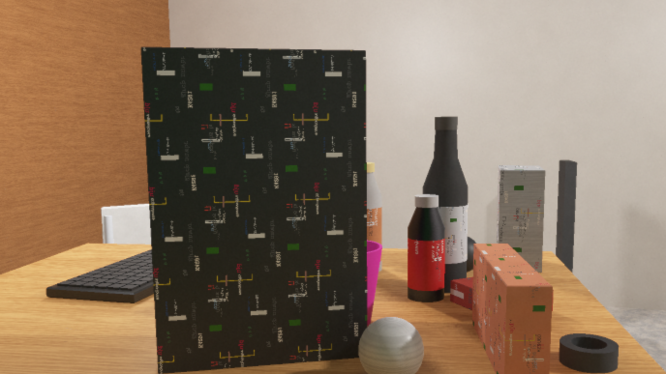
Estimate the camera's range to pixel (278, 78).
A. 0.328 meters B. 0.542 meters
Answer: B
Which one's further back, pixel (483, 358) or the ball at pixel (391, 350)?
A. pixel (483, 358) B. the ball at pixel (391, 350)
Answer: A
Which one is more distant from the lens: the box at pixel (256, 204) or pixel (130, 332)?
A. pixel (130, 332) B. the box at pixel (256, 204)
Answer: A
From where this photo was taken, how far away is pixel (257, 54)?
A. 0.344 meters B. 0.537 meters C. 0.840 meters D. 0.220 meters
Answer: B
